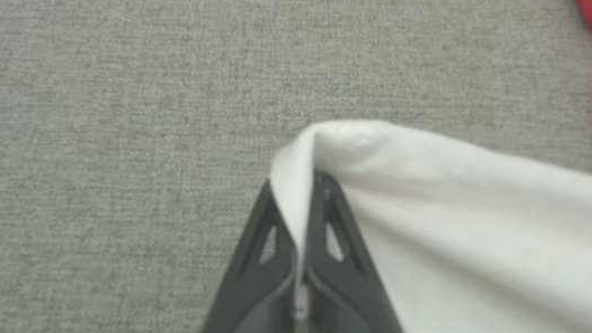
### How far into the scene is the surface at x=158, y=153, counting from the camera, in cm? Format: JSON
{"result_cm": 13.8}

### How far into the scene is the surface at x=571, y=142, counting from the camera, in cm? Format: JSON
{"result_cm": 14.3}

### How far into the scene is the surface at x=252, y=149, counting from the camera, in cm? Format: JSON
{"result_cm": 13.9}

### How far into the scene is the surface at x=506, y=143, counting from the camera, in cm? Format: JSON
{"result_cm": 14.2}

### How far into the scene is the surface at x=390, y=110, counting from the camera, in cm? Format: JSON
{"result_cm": 14.7}

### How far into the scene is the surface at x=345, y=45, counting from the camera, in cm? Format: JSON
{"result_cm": 15.9}

